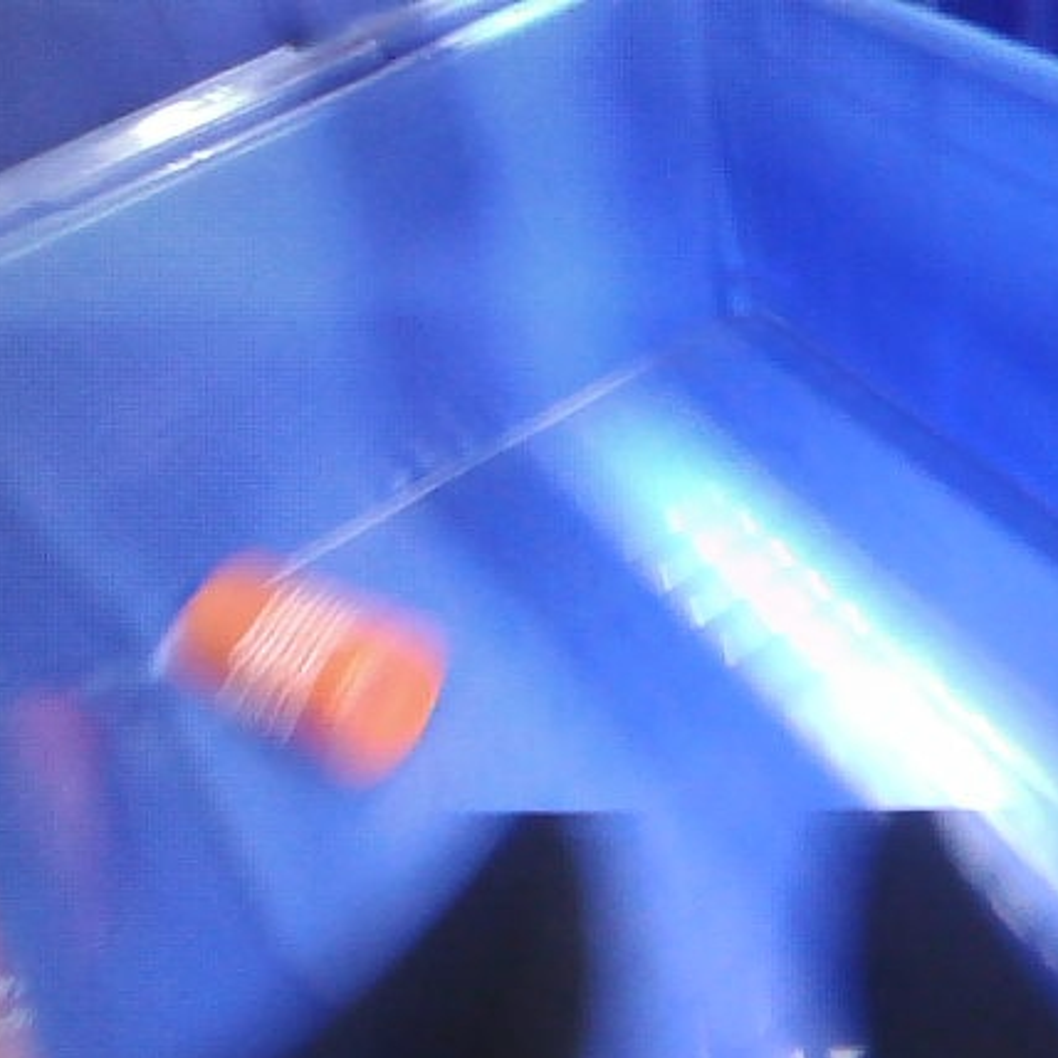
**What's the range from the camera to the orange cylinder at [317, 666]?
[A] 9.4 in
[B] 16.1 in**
B

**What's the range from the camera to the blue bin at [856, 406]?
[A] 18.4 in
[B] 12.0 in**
A

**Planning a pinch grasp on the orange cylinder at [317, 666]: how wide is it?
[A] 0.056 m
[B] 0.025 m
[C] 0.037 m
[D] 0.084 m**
A

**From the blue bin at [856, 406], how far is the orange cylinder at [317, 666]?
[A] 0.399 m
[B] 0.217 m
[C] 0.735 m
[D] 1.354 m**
B

